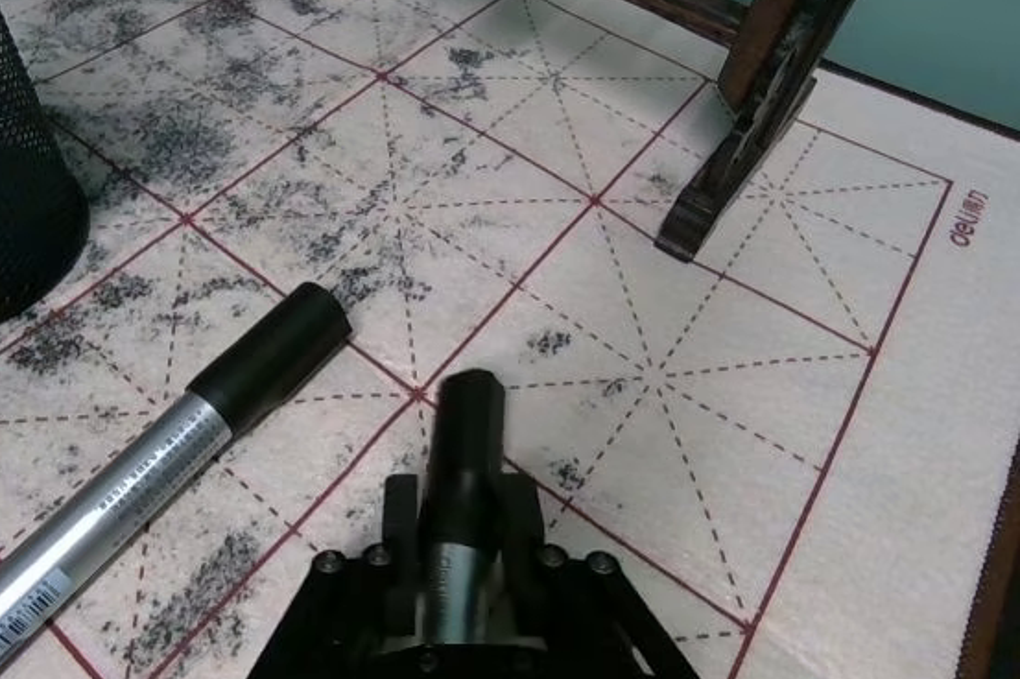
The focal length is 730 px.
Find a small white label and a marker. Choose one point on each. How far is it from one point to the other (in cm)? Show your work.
Small white label: at (43, 600), depth ≈ 16.1 cm
Marker: at (272, 360), depth ≈ 19.7 cm
Difference across the image ≈ 6.6 cm
Depth difference = 19.7 - 16.1 = 3.6 cm
Total distance = √(difference across the image² + depth difference²) = √(6.6² + 3.6²) = 7.5 cm
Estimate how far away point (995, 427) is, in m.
0.21
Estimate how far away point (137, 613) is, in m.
0.17
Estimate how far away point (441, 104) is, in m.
0.29
